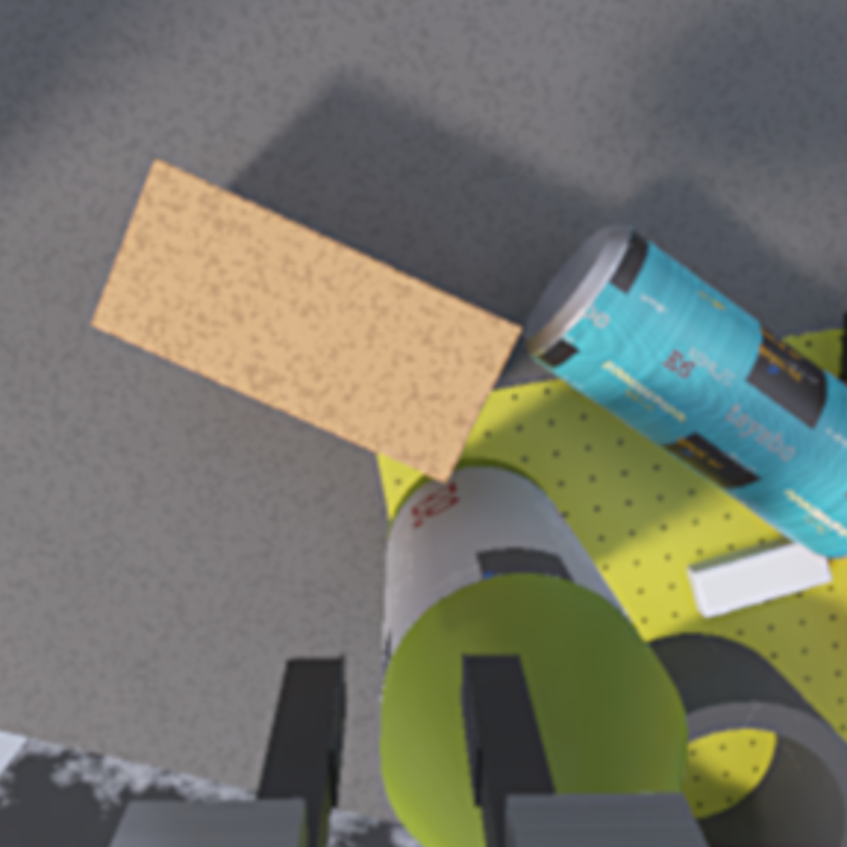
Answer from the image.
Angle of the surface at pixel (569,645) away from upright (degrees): 30
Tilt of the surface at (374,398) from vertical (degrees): 90
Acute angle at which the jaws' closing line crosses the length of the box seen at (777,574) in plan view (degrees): 17
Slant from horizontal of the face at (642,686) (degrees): 60
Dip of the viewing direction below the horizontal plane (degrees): 78
